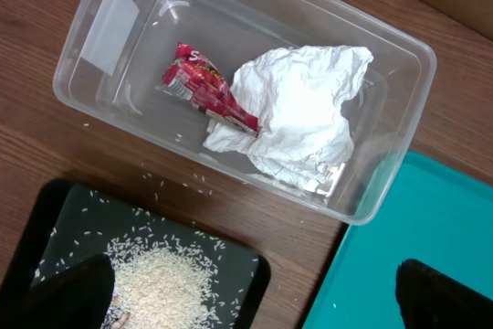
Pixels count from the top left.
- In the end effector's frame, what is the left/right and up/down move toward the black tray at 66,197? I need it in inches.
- left by 9.1 inches / down by 4.7 inches
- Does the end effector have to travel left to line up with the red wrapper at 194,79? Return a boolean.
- true
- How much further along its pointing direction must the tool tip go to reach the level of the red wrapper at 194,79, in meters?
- ~0.283 meters
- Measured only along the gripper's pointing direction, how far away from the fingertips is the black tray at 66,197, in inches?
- ~9.0 inches
